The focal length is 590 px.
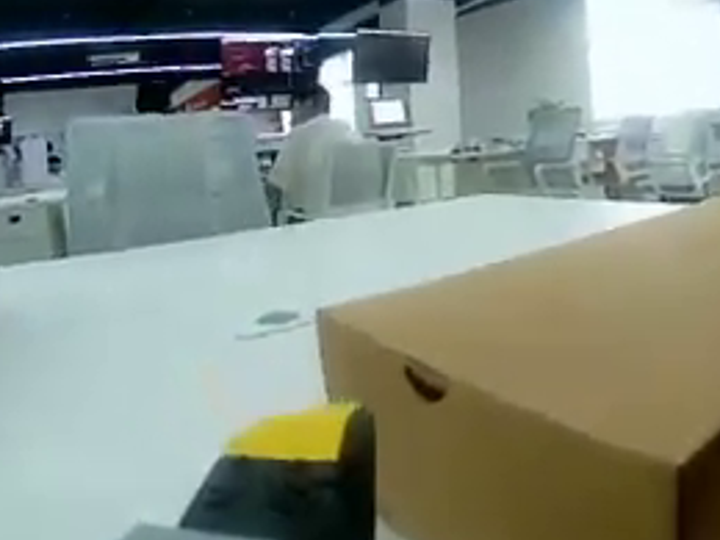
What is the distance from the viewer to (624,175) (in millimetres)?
3728

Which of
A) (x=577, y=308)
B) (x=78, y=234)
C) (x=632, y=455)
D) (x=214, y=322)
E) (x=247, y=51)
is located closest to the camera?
(x=632, y=455)

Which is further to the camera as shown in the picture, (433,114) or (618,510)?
(433,114)

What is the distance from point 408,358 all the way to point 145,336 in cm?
41.2

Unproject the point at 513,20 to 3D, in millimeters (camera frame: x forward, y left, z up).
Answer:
(5287, -1460, 2492)

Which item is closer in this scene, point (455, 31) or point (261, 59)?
point (261, 59)

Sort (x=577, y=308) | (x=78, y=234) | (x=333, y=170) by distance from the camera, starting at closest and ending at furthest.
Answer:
1. (x=577, y=308)
2. (x=78, y=234)
3. (x=333, y=170)

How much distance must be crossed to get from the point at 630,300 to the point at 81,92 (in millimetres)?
6137

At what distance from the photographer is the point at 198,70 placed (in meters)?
5.51

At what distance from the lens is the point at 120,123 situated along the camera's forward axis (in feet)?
3.85

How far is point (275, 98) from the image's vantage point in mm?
3523

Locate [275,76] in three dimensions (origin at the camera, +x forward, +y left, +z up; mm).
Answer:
(3460, 571, 1144)

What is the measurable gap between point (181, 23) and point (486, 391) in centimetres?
615.1

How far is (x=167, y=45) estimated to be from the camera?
5485 millimetres

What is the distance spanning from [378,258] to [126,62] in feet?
18.40

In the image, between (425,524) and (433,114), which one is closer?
(425,524)

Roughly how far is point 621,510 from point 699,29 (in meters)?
5.08

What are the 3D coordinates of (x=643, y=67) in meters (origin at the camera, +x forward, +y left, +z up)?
(4.418, -2.446, 1.769)

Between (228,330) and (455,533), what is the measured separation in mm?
369

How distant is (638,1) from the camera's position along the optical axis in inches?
170.37

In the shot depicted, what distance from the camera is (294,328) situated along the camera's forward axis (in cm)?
50.3

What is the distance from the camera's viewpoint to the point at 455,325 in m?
0.19

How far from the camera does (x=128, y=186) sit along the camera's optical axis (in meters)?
1.17
